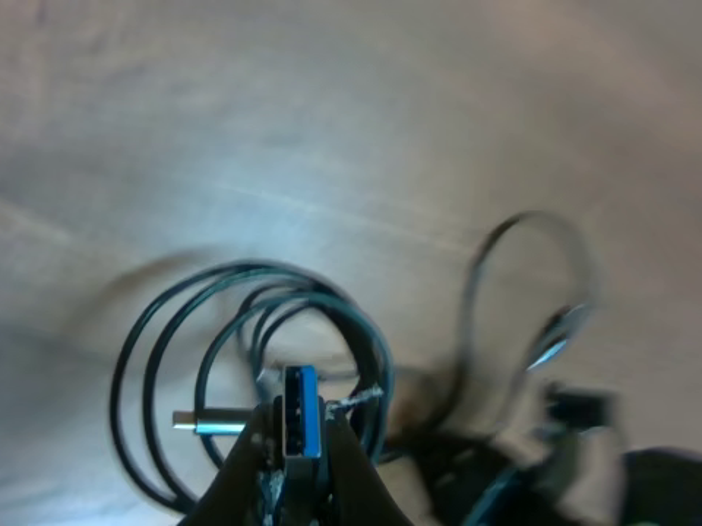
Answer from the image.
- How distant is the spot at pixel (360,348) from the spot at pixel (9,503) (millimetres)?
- 260 millimetres.
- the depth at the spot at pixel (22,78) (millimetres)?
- 279 millimetres.
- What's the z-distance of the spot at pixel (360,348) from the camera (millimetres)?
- 380 millimetres.
